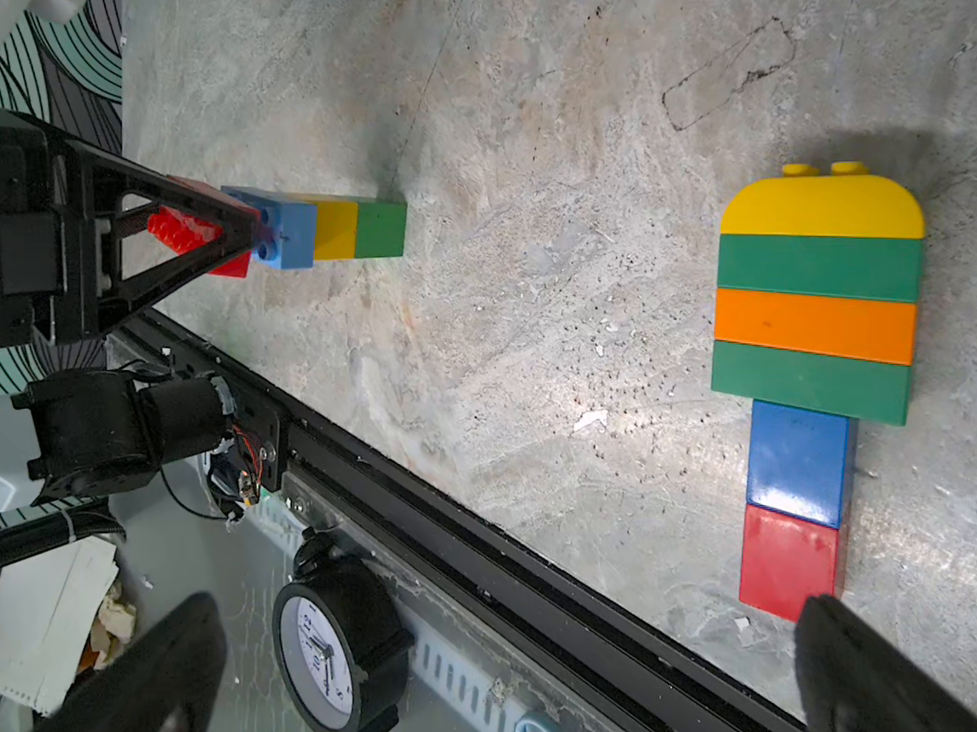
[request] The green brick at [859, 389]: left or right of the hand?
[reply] right
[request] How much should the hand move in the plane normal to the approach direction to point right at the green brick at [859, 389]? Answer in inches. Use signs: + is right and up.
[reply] [4.7, -0.9]
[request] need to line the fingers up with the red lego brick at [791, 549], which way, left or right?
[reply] right
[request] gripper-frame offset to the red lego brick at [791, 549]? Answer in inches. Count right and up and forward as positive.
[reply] [4.2, -3.3, 3.6]
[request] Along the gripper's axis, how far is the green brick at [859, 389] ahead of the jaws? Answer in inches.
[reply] 4.0
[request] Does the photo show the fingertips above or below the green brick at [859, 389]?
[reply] below
